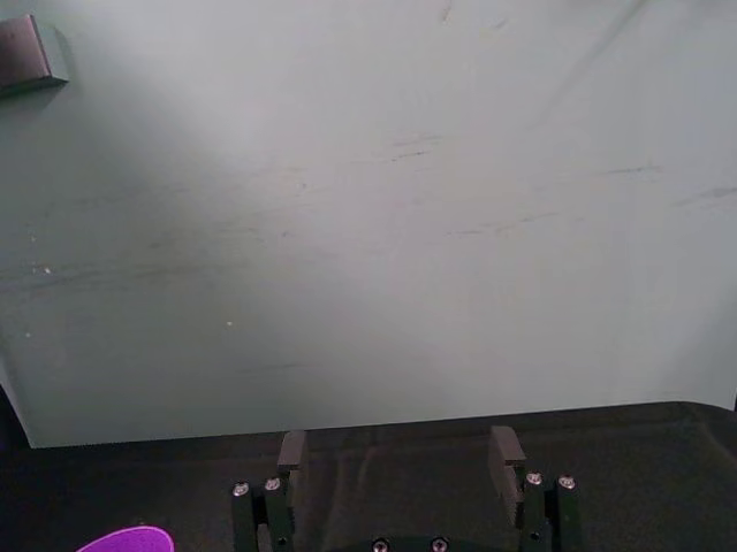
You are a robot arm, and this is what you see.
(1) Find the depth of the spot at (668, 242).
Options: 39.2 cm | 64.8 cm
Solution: 64.8 cm
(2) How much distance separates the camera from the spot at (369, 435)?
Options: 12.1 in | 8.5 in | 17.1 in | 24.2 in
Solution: 17.1 in
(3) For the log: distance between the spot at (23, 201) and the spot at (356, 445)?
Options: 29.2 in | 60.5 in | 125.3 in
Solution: 29.2 in
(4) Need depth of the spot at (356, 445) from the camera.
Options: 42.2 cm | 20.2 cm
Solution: 42.2 cm
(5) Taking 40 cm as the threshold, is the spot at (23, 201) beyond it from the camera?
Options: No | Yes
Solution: Yes
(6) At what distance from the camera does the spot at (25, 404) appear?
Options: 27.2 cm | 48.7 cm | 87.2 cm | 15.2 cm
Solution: 87.2 cm
